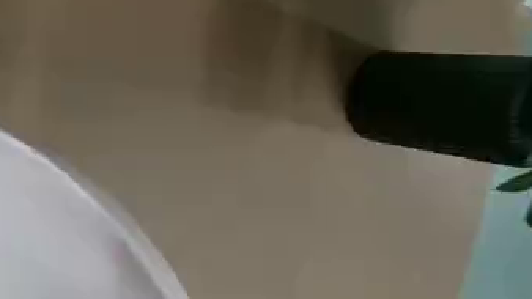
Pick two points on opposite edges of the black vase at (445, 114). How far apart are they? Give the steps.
Physical size ≈ 8.8 cm
Edges: (439, 152), (455, 56)
Size in pixels = sqrt((455 - 439)^2 + (152 - 56)^2) = 97 px
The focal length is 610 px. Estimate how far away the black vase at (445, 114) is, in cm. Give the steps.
Distance from the camera = focal length * physical size / size in pixels = 610 * 8.8 / 97 = 55.3 cm
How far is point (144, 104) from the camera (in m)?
0.49
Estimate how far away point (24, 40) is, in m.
0.42
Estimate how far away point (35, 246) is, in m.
0.17
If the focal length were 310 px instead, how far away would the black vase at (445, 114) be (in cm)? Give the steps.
Distance from the camera = focal length * physical size / size in pixels = 310 * 8.8 / 97 = 28.1 cm
